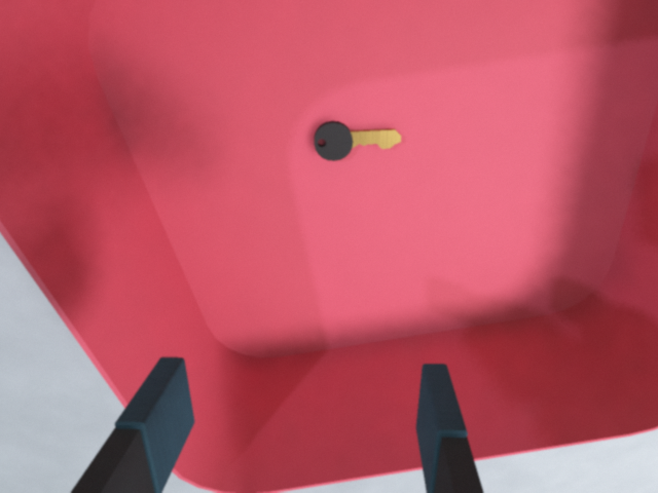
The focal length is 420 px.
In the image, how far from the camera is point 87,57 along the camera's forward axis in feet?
0.563

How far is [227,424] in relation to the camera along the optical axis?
22.9 centimetres

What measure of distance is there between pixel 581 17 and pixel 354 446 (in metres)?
0.227

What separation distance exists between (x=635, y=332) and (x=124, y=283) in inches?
10.35

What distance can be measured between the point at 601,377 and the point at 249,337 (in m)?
0.207

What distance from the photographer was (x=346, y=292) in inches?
9.78

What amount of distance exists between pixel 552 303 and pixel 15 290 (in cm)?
31.9

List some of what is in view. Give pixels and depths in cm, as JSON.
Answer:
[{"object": "key", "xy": [350, 139], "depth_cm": 19.3}, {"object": "bin", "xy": [460, 242], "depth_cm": 23.2}]

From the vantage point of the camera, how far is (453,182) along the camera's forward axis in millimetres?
211

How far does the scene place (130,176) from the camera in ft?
0.632

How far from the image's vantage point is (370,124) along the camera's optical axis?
0.635ft

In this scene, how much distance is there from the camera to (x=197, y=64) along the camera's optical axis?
17.7cm

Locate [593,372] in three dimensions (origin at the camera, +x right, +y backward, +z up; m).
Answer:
(0.150, -0.226, -0.071)

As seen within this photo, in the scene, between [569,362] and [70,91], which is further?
[569,362]

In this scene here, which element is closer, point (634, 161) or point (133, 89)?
point (133, 89)

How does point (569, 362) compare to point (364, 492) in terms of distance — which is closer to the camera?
point (569, 362)

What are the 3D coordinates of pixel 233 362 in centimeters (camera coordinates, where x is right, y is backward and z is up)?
(-5.9, -26.4, -7.3)

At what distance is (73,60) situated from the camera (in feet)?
0.529
